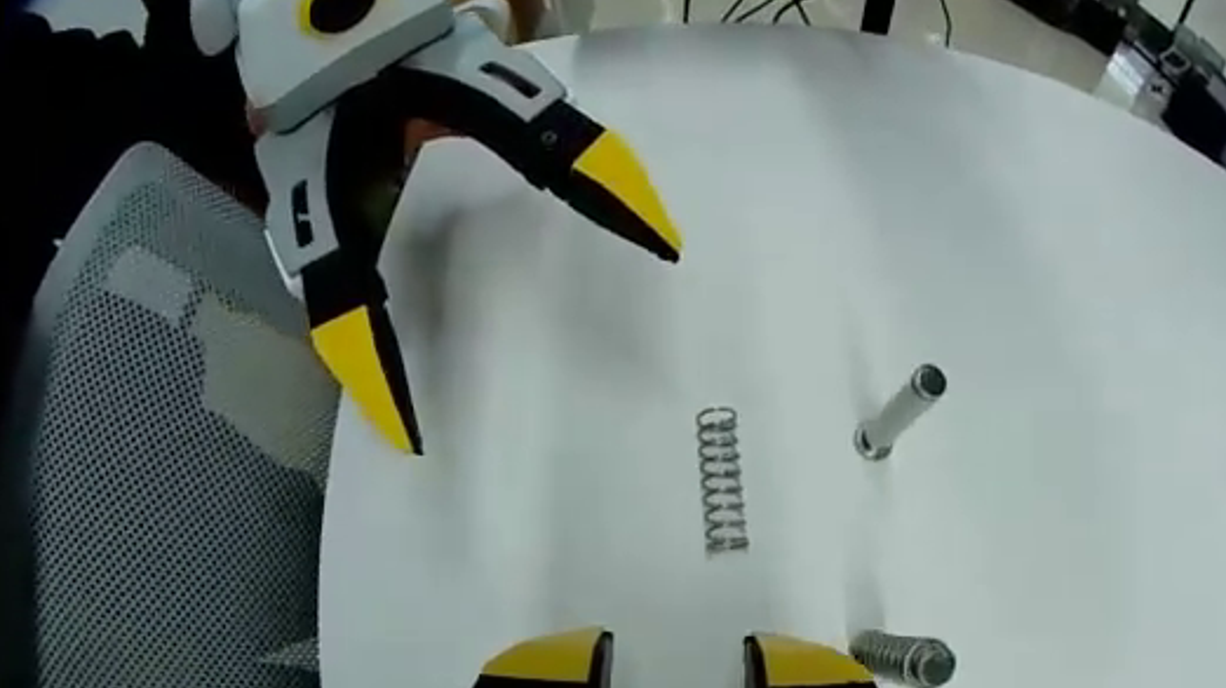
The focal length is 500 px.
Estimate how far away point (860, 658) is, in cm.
15.6
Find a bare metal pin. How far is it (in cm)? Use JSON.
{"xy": [900, 414], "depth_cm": 15.3}
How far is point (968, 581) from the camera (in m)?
0.166
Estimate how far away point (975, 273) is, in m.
0.222
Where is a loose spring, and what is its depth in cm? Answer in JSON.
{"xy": [722, 475], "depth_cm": 18.9}
